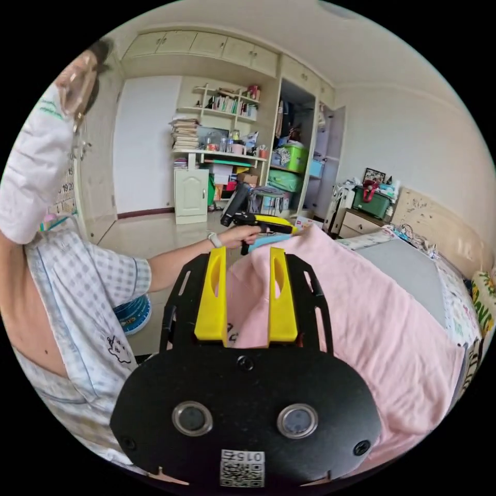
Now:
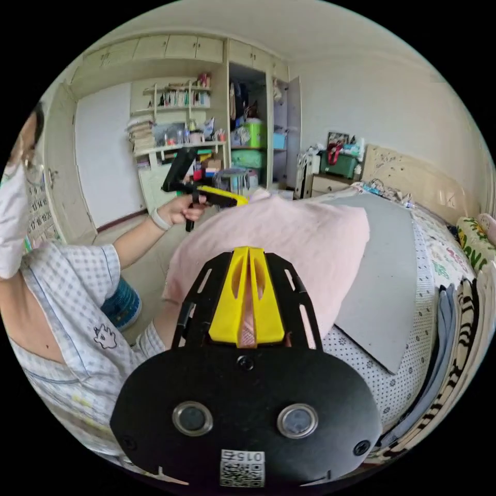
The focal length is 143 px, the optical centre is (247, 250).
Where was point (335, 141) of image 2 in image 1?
[371, 178]
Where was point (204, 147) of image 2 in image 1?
[244, 160]
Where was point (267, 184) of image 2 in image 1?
[298, 210]
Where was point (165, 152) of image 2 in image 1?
[205, 155]
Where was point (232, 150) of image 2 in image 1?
[271, 168]
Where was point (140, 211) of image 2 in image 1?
[166, 208]
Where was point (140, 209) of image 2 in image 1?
[167, 207]
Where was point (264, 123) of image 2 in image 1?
[306, 147]
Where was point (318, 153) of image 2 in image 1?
[353, 188]
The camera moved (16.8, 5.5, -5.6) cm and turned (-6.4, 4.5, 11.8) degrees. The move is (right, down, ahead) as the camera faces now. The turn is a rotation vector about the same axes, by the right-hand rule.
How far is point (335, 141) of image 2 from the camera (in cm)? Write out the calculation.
Same point in image 1: (371, 178)
Lens distortion: too large to triangulate
Estimated depth ≈ 180.1 cm
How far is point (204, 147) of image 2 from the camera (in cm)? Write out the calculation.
Same point in image 1: (244, 160)
Lens distortion: too large to triangulate
Estimated depth ≈ 184.6 cm
